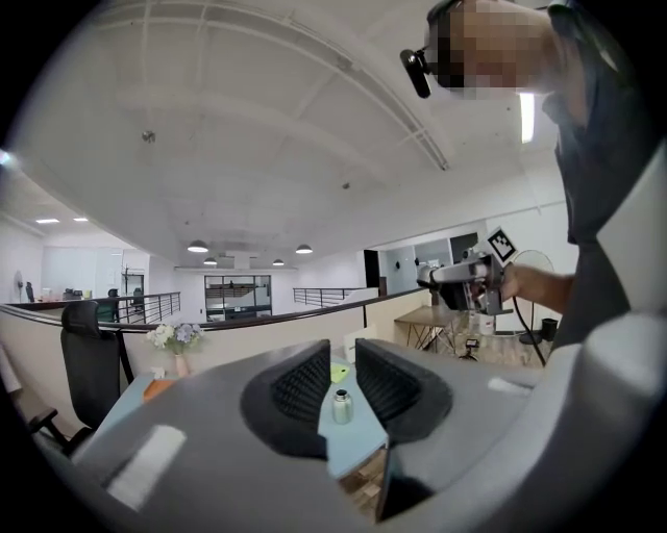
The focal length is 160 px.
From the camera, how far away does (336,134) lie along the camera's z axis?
217.0cm

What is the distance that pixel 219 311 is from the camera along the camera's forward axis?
503.5cm

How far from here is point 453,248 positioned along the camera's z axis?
3.860 meters

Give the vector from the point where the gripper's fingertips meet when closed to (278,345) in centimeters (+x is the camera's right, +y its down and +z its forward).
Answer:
(-36.9, 47.5, 82.0)

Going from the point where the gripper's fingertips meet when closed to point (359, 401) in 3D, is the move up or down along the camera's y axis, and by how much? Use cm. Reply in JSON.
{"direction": "down", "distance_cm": 48.5}

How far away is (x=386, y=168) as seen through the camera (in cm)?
303.0

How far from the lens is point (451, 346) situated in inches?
78.23

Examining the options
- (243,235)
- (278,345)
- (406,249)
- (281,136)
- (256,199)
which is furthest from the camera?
(243,235)

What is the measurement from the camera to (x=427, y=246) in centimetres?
432.7

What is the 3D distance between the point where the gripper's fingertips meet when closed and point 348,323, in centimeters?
129.0

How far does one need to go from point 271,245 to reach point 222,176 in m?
3.963

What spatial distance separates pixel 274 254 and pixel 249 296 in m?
1.972

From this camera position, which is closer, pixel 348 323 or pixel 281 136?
pixel 348 323

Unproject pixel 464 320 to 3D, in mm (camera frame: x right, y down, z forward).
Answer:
(3039, 1298, 2930)

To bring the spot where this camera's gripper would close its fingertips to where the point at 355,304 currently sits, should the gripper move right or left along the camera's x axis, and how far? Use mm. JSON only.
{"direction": "right", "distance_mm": 197}

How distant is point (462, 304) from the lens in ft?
0.851

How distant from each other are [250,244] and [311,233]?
260.3 cm

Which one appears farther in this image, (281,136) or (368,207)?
(368,207)

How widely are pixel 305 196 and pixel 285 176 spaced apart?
88.1 centimetres

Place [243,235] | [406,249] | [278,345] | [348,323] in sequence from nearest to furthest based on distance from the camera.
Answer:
[278,345] < [348,323] < [406,249] < [243,235]

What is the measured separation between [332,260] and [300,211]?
1.963 m

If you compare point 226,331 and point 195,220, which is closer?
point 226,331

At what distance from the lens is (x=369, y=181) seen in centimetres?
354.1

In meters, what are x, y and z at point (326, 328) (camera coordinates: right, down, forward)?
(-0.056, 0.499, 1.171)

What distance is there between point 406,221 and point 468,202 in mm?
1372

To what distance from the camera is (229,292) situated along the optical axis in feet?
17.231

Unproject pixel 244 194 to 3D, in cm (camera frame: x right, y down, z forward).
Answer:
(-218.1, -172.5, 333.5)
